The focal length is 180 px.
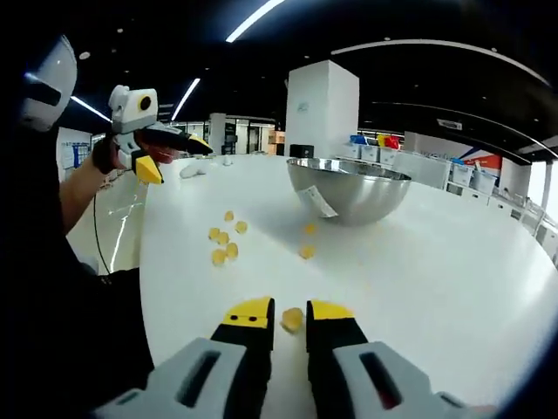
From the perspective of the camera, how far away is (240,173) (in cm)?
69.7

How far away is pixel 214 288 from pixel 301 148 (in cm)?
298.8

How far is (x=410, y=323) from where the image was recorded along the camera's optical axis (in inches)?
3.93

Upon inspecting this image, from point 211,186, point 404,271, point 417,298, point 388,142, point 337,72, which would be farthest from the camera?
point 337,72

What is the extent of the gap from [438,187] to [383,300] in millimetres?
1281

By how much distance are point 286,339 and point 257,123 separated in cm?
615.0

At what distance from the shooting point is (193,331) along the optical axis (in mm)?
94

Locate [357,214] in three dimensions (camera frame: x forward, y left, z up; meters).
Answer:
(0.216, -0.087, -0.005)

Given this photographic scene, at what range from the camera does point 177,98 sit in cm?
413.5

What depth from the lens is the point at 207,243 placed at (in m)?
0.208

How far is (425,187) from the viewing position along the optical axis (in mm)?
750

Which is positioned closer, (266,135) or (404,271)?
(404,271)

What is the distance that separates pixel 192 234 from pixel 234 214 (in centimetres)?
8.9

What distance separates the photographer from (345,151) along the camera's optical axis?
2713 millimetres

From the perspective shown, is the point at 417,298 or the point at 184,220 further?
the point at 184,220

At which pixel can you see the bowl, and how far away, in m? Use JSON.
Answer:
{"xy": [350, 187], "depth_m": 0.193}

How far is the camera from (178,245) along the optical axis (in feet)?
0.634

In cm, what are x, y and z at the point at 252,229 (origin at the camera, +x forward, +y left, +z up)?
(25.0, 4.9, -2.6)
